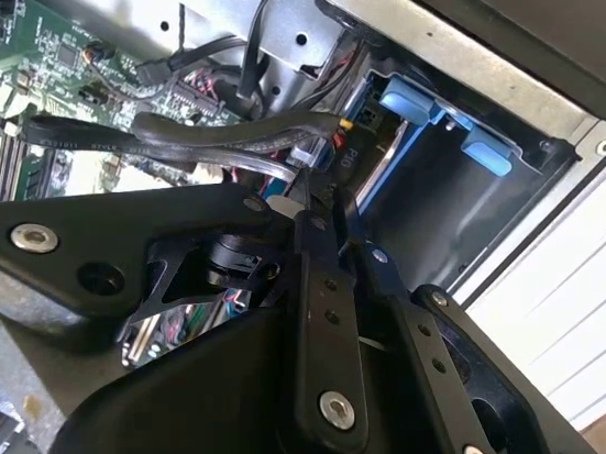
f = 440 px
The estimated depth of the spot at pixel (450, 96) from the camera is 13.6 centimeters.
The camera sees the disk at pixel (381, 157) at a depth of 15.4 centimeters.
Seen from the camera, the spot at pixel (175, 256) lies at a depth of 9.4 centimeters.
